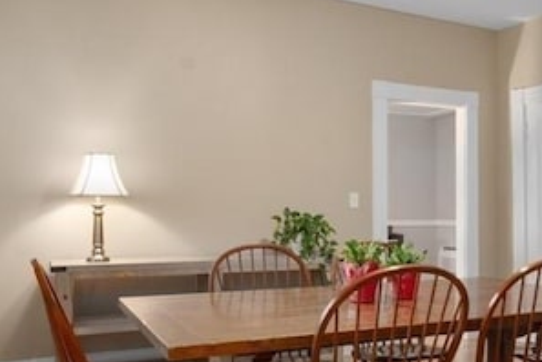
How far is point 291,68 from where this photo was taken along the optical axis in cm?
450

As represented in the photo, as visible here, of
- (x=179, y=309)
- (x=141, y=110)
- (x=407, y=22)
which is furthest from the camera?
(x=407, y=22)

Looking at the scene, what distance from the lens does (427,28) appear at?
499 cm

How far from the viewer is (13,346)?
12.2 ft

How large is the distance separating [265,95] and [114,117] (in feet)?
3.37

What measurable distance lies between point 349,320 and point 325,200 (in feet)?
8.66

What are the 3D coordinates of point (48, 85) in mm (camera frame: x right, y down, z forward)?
(-1283, -543, 3887)

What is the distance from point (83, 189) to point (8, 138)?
537 mm

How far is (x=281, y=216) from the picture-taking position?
4380 millimetres

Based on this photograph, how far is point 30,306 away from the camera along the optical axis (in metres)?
3.77

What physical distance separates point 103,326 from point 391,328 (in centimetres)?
224

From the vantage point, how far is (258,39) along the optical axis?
4.42 metres

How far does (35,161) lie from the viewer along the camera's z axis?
3.84m

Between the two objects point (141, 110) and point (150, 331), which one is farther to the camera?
point (141, 110)

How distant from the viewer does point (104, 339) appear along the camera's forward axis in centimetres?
387

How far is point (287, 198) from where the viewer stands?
4.42m

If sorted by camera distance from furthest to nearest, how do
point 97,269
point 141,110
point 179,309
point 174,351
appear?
point 141,110 > point 97,269 > point 179,309 > point 174,351

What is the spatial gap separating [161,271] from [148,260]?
152 millimetres

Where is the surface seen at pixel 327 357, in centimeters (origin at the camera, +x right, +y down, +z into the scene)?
(29, 91, 313)

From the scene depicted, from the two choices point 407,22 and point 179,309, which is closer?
point 179,309

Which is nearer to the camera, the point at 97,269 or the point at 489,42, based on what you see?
the point at 97,269

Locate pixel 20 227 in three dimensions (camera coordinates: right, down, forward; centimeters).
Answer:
(-143, 28, 379)

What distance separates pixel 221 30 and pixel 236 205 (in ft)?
3.84
